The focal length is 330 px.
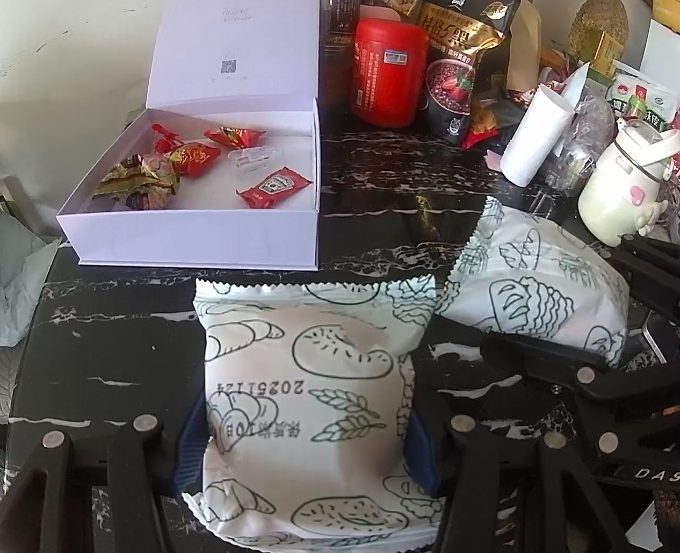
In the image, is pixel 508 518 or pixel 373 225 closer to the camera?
pixel 508 518

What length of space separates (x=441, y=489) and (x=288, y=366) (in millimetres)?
51

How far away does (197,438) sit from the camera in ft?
0.244

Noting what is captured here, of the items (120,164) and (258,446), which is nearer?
(258,446)

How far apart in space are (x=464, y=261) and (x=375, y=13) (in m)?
0.462

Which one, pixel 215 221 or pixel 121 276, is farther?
pixel 121 276

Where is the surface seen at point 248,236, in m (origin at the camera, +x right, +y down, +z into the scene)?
(-0.066, -0.029, 0.230)

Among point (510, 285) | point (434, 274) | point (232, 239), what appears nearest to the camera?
point (510, 285)

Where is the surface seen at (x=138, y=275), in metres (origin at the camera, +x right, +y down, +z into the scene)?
(-0.168, 0.000, 0.241)

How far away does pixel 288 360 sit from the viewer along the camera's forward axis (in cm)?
8.3

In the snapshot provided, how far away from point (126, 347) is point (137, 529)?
0.658 ft

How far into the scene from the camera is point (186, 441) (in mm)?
69

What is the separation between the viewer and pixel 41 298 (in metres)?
0.211

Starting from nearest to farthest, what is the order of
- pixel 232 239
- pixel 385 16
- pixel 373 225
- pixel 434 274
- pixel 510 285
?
pixel 510 285 → pixel 232 239 → pixel 434 274 → pixel 373 225 → pixel 385 16

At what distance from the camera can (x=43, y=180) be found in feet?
1.752

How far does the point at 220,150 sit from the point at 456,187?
0.276 metres

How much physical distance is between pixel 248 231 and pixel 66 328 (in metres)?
0.176

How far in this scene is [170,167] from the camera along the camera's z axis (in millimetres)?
279

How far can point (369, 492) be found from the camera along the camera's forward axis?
6.8 cm

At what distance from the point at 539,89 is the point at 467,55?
0.385 ft

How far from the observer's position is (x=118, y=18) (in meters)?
0.351

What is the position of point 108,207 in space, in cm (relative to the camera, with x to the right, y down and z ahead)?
(-22.0, -6.7, 25.5)

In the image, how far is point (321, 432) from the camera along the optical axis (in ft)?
0.231
